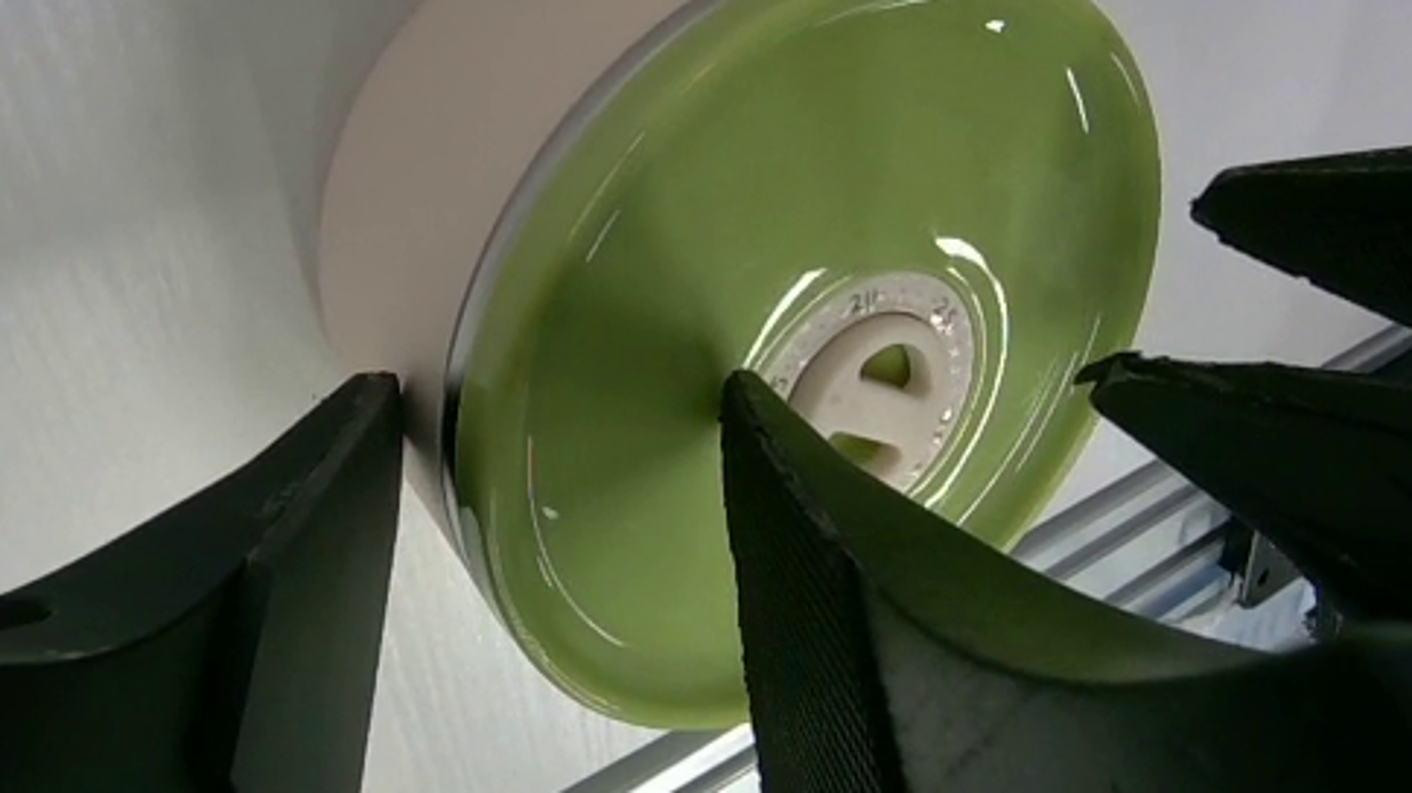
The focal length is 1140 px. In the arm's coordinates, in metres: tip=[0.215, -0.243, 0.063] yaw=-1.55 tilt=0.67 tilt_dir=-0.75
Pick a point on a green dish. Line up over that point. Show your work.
Green dish: at (894, 106)
Where the gripper would land: (550, 401)
Error right in the picture: about 0.040 m
Error up in the picture: about 0.037 m
Picture right, in the arm's axes = (cos(yaw), sin(yaw)) = (cos(-1.55), sin(-1.55)) = (0.021, -1.000)
Picture up, in the arm's axes = (-sin(yaw), cos(yaw)) = (1.000, 0.021)
Move = error right * picture right + error up * picture up = 0.040 * (0.021, -1.000) + 0.037 * (1.000, 0.021) = (0.038, -0.039) m
Target = tip + move = (0.215, -0.243) + (0.038, -0.039) = (0.253, -0.282) m
Distance to move = sqrt(0.038^2 + (-0.039)^2) = 0.054 m
Already lined up (within 0.02 m)? 0.054 >= 0.02, so no
